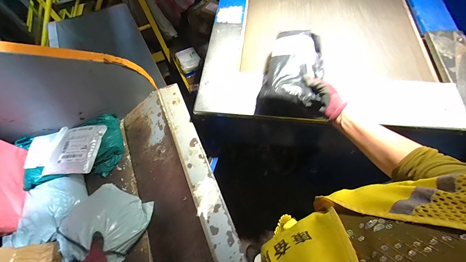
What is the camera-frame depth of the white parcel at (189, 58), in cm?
183.2
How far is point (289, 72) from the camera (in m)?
0.55
